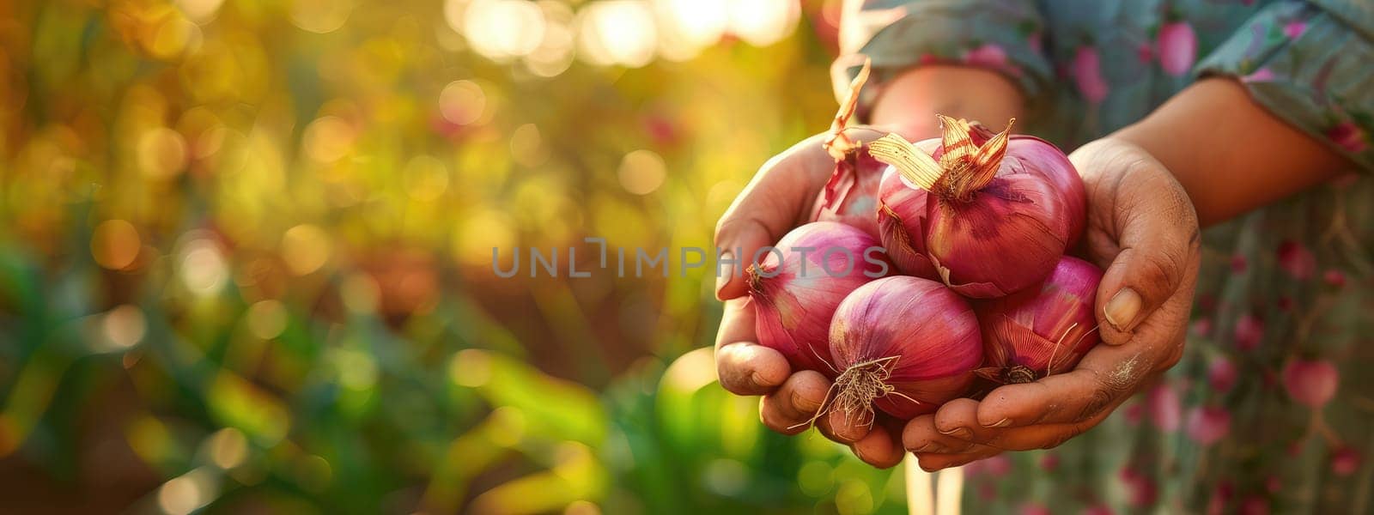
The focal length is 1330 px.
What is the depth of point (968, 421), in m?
0.407
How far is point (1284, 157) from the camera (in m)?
0.475
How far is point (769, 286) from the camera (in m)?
0.452
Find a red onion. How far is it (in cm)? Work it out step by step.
Position in the image: (979, 208)
Edges: (879, 185), (1080, 227)
Span in pixels = √((1080 − 879)² + (227 − 185)²) = 205 px
Real span ≈ 6.5 cm
Depth = focal length × real span / span in pixels = 1330 × 6.5 / 205 = 42.2 cm
